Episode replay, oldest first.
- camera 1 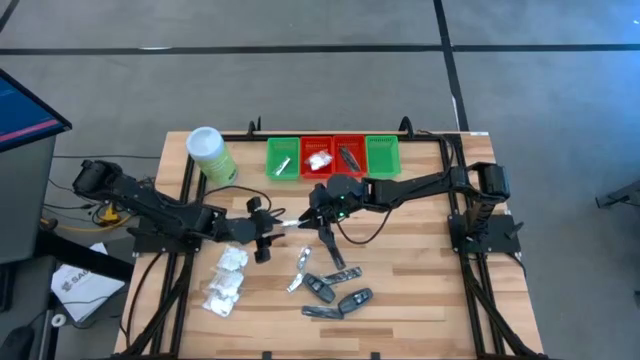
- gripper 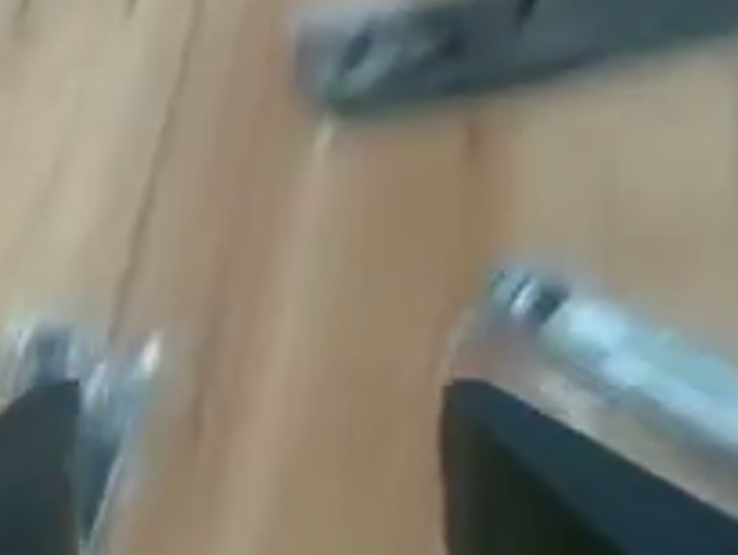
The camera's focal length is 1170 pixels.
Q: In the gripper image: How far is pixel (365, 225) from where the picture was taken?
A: 24.7 cm
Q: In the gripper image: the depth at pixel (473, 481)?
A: 9.9 cm
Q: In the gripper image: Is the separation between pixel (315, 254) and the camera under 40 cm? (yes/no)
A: yes
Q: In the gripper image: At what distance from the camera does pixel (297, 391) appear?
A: 22.8 cm
